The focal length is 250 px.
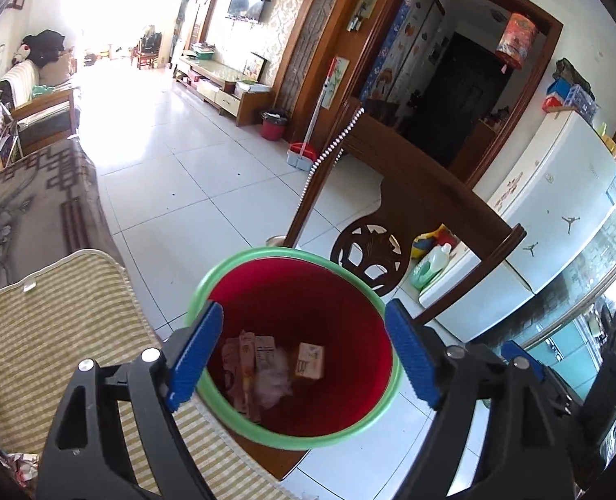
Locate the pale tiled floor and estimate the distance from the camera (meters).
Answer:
(176, 192), 1.376 meters

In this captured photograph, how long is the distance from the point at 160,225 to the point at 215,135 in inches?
45.65

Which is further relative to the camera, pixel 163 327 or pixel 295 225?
pixel 163 327

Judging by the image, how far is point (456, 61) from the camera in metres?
2.364

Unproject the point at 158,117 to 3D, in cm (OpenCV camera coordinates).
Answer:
(-146.6, -128.1, 189.1)

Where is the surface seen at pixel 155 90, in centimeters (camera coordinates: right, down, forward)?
(-196.3, -201.9, 229.4)

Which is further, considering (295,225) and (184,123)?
(184,123)

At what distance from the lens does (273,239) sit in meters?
0.649

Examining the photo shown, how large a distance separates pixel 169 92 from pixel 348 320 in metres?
3.369

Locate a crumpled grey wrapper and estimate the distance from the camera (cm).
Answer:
(272, 383), 34.6 cm

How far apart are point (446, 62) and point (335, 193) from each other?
295.4cm

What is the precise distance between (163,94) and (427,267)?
3.318 meters

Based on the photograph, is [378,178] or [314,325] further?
[378,178]

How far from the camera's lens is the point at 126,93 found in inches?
80.82

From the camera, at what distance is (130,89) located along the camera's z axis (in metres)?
2.145

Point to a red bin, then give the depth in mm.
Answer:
(302,307), 377 mm

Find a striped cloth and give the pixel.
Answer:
(56,331)

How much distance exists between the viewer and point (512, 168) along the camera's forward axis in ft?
3.939

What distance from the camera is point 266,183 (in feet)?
5.651

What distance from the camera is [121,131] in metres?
1.582

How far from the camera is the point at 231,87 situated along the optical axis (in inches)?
81.59
